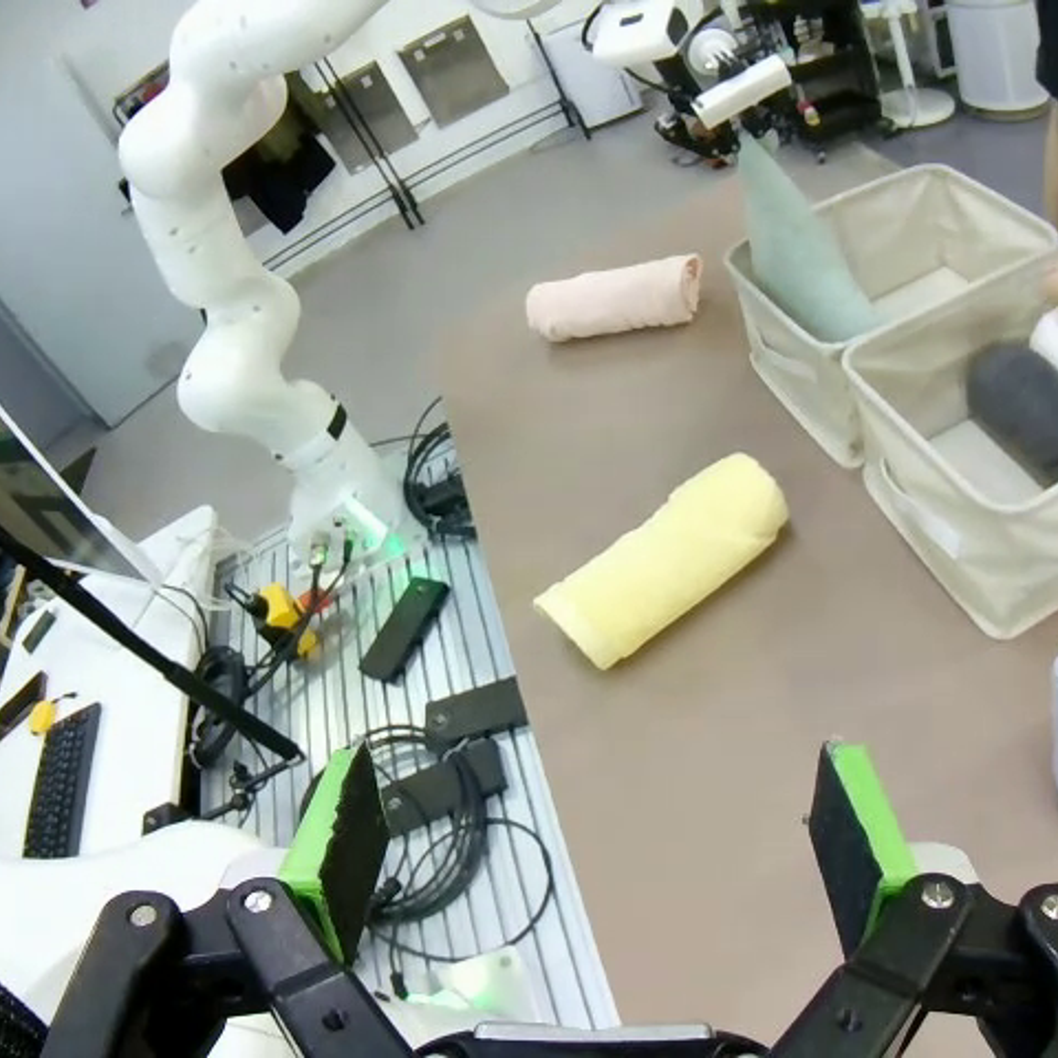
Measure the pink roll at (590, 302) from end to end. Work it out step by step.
True span: about 22.1 cm
Edge pixels: (526, 312), (699, 287)
Span in pixels = sqrt((699 - 526)^2 + (312 - 287)^2) = 175 px
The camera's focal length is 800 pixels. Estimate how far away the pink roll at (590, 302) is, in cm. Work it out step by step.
Distance from the camera = focal length * true span / span in pixels = 800 * 22.1 / 175 = 101.0 cm
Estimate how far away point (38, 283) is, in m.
3.530
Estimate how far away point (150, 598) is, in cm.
118.1
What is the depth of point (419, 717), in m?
0.917
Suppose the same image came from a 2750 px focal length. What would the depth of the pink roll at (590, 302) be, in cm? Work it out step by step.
Distance from the camera = focal length * true span / span in pixels = 2750 * 22.1 / 175 = 347.3 cm
